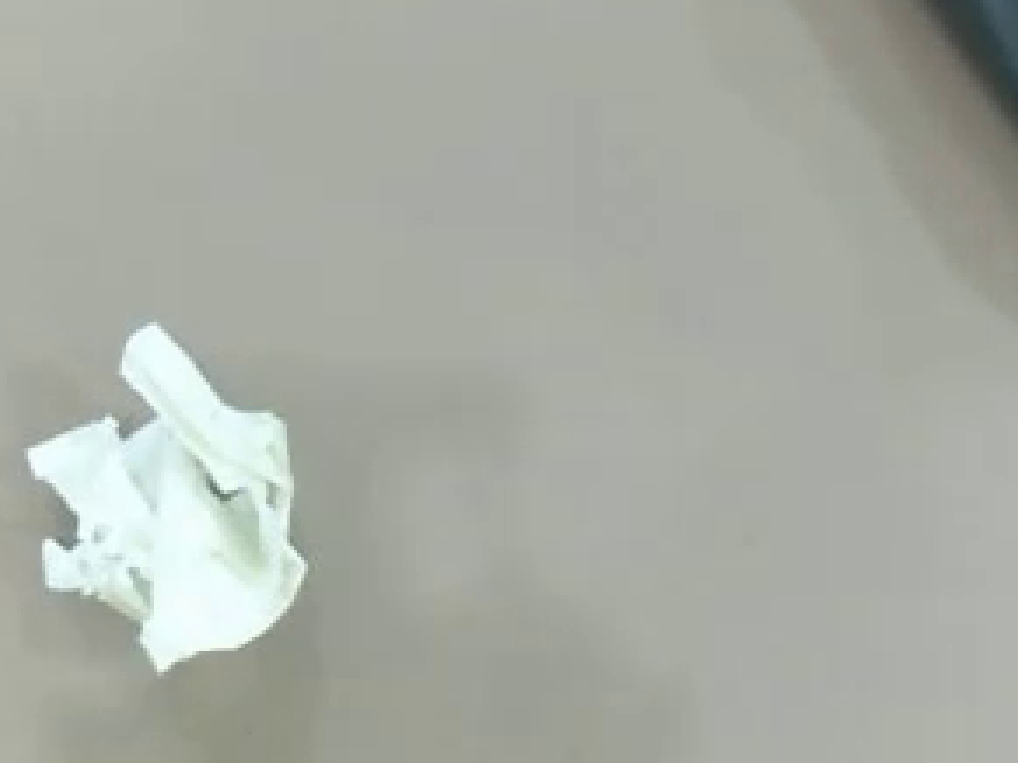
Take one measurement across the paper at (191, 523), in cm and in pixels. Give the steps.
True span: about 6.9 cm
Edges: (70, 430), (292, 601)
Span in the image = sqrt((292 - 70)^2 + (601 - 430)^2) = 280 px
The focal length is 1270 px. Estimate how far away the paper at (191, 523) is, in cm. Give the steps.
Depth = focal length * true span / span in the image = 1270 * 6.9 / 280 = 31.3 cm
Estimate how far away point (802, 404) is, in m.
0.335
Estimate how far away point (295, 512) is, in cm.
32.0
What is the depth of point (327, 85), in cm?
32.1
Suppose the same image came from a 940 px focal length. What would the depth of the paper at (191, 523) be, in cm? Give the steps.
Depth = focal length * true span / span in the image = 940 * 6.9 / 280 = 23.2 cm
